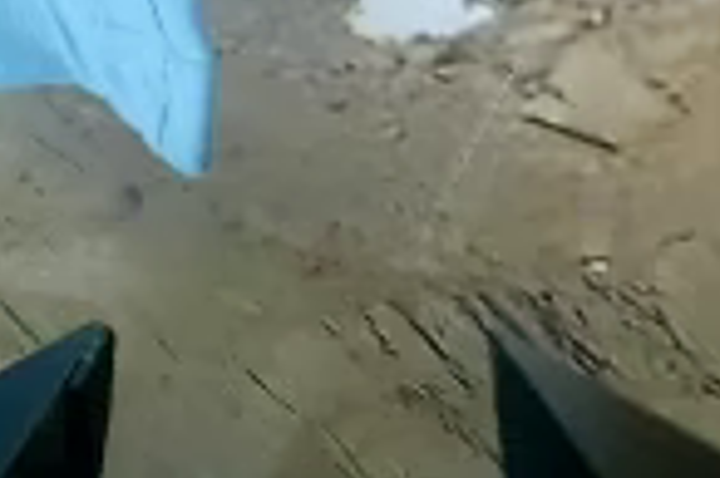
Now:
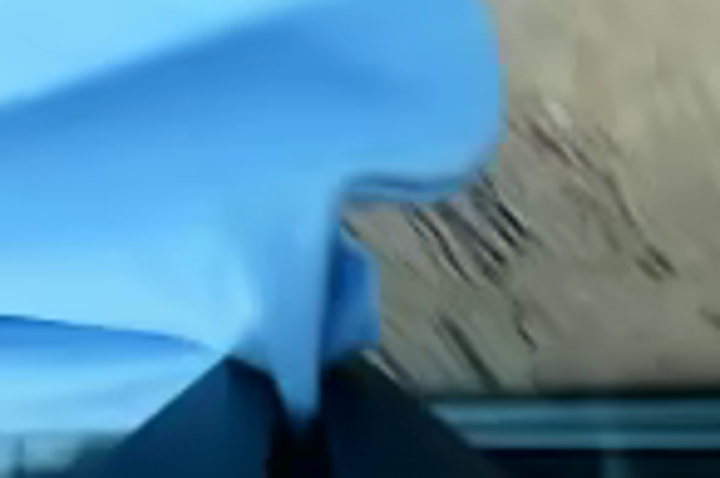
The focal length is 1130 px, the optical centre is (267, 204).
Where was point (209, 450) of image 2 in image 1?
on the gripper
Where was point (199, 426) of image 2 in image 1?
on the gripper
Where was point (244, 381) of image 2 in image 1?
on the gripper
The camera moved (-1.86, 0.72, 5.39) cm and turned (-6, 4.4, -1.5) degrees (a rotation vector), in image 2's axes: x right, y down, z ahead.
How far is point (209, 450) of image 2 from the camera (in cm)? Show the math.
In image 1: it moves with the camera, so can't triangulate
Estimated depth ≈ 12.0 cm
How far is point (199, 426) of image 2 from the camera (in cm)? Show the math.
In image 1: it moves with the camera, so can't triangulate
Estimated depth ≈ 12.6 cm
